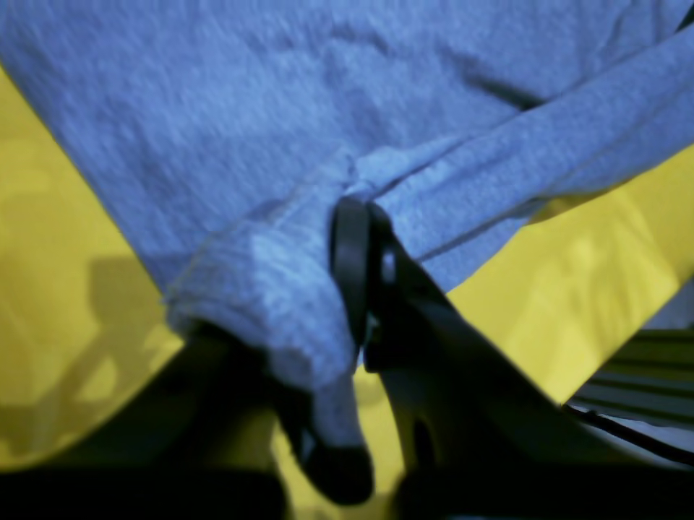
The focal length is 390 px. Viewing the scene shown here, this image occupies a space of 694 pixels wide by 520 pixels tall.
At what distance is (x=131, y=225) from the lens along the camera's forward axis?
0.608ft

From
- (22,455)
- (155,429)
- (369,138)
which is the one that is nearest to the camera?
(155,429)

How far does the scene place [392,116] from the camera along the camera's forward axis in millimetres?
233

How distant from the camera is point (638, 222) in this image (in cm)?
28.2

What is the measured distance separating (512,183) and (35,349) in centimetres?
24.2

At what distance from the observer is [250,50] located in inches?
8.32

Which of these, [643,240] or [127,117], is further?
[643,240]

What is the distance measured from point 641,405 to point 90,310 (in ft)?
1.378

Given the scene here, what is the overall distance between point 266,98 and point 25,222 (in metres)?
0.130

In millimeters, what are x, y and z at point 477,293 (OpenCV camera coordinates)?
(76, 20, 233)

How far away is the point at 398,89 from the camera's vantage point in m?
0.236

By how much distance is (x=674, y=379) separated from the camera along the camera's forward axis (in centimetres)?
31.3

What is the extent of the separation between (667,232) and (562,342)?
0.132m

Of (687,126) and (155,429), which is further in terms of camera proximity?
(687,126)

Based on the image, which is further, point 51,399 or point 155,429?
point 51,399

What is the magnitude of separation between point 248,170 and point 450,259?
0.375 ft

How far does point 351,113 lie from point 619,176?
19.2 cm

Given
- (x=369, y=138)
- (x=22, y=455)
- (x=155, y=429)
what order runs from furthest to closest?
(x=369, y=138)
(x=22, y=455)
(x=155, y=429)

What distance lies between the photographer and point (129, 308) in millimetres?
179

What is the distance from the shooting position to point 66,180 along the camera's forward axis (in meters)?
0.183

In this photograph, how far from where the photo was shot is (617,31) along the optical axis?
0.959 ft

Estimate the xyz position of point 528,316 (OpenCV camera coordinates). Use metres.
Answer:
(0.110, 0.035, 0.241)

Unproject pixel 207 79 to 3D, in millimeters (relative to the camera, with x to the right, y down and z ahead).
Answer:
(-72, -93, 202)
